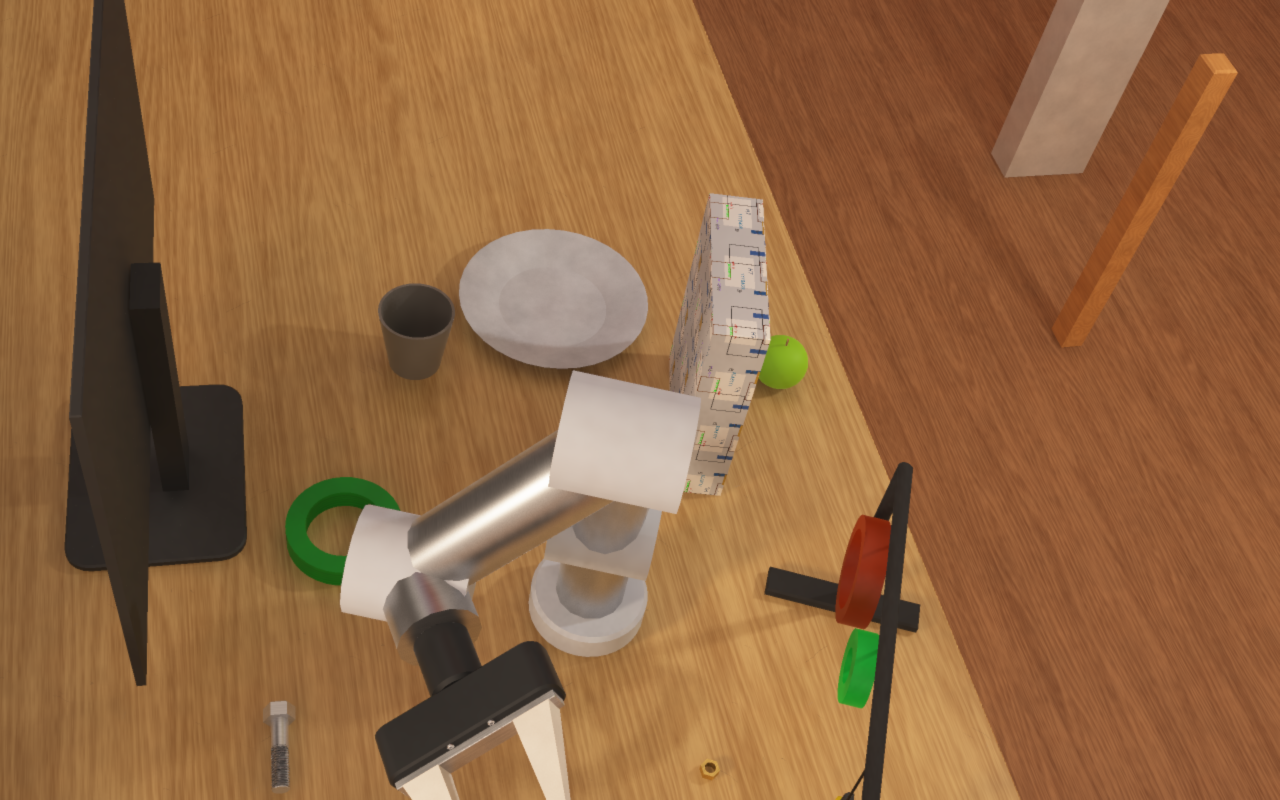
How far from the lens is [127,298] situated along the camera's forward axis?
1254 millimetres

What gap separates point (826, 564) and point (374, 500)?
0.473 m

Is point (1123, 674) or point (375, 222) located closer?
point (375, 222)

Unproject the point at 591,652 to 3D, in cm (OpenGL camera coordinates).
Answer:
(-4.7, -24.4, -140.9)

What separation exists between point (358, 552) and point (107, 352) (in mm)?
241

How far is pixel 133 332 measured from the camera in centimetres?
128.5

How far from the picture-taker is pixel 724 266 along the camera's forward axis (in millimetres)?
1423

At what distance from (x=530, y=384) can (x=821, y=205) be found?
1407 millimetres

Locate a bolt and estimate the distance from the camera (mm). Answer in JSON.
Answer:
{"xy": [279, 742], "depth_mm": 1297}

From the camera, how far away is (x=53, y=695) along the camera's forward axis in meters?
1.315

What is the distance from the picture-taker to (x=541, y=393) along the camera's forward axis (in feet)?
5.315

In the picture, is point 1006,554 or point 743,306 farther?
point 1006,554

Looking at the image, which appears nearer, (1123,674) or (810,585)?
(810,585)

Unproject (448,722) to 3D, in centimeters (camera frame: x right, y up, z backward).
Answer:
(-13.9, -23.3, -105.3)

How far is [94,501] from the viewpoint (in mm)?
1015

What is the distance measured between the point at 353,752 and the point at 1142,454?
5.698ft

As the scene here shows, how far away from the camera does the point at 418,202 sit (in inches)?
70.17

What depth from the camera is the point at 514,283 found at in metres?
1.714
